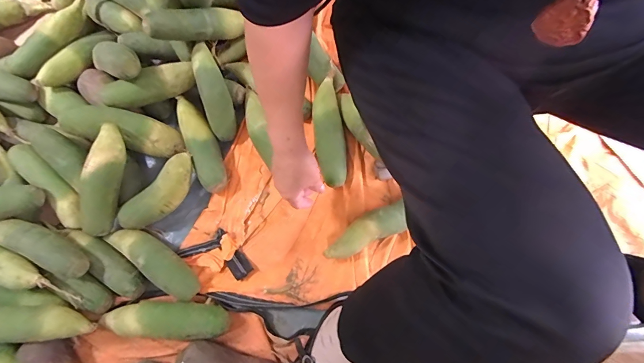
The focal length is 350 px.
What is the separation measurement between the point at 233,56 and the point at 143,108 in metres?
0.21

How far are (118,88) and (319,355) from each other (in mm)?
574

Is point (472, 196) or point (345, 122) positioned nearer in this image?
point (472, 196)

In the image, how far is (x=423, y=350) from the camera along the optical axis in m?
0.30

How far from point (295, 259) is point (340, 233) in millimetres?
95

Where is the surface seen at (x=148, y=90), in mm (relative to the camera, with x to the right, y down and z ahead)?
(-318, -166, 635)

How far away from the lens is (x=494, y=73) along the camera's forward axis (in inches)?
11.88

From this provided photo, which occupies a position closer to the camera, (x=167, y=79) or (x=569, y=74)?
(x=569, y=74)

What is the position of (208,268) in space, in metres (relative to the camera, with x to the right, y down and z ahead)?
(-0.208, 0.158, 0.636)

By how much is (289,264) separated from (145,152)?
1.145 feet

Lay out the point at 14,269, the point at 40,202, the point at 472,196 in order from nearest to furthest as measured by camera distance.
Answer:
the point at 472,196 < the point at 14,269 < the point at 40,202

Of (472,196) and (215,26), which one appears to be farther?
(215,26)

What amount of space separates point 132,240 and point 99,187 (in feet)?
0.35

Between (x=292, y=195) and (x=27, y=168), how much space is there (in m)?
0.53

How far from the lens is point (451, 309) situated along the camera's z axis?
24.2 cm

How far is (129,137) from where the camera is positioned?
25.37 inches

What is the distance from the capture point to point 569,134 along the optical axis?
70.5cm

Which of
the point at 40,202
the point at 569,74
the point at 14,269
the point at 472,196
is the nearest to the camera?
the point at 472,196

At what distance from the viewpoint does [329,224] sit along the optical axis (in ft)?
2.15

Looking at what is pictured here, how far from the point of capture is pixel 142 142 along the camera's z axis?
2.132 feet

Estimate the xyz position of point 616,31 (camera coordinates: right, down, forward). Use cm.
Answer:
(23.8, -12.1, 29.9)

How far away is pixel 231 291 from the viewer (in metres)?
0.62

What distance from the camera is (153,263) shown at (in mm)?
587
